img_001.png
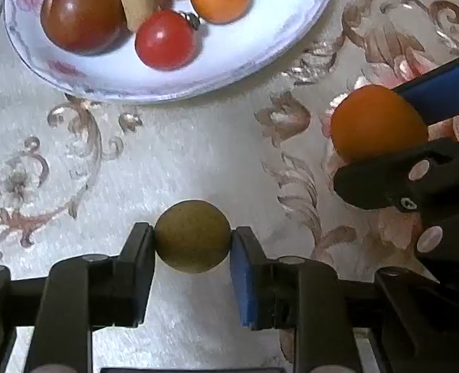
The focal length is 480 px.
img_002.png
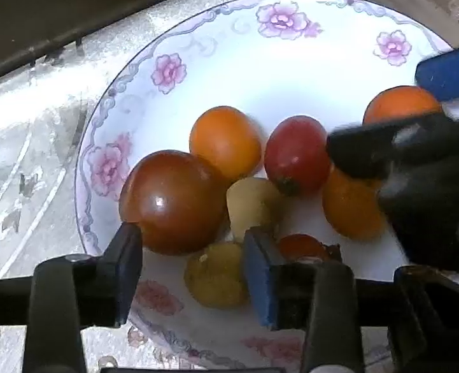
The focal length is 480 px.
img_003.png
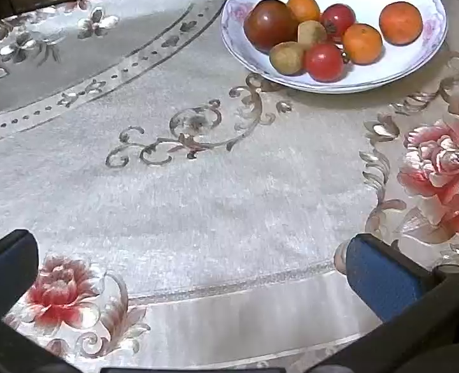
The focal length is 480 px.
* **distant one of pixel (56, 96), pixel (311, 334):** pixel (56, 96)
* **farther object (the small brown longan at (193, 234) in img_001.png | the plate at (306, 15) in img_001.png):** the plate
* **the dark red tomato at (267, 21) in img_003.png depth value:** 33.1cm
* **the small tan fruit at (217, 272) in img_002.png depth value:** 16.9cm
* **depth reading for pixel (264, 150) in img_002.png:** 19.7cm
